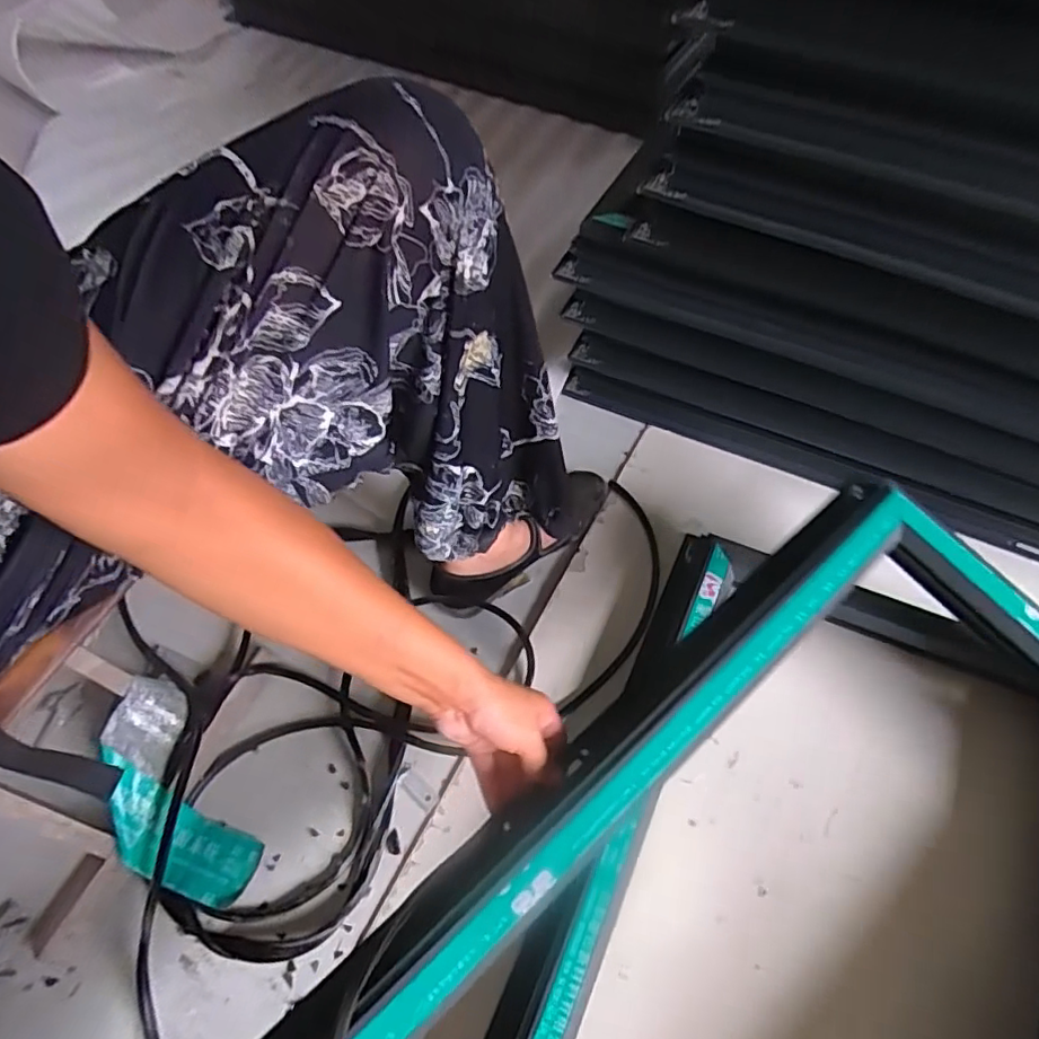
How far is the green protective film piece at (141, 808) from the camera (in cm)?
62.7
